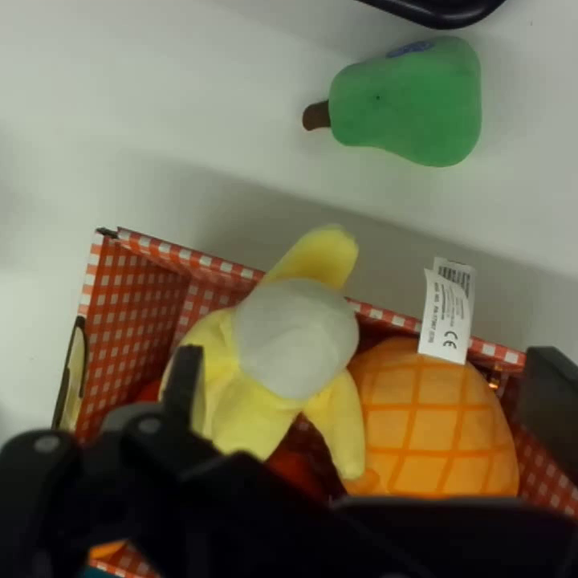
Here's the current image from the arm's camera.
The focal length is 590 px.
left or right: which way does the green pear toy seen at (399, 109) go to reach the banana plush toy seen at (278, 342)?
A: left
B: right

A

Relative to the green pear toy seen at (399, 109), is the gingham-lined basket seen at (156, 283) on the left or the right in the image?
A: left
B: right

A

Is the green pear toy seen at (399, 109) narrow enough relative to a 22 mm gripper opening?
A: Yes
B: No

B

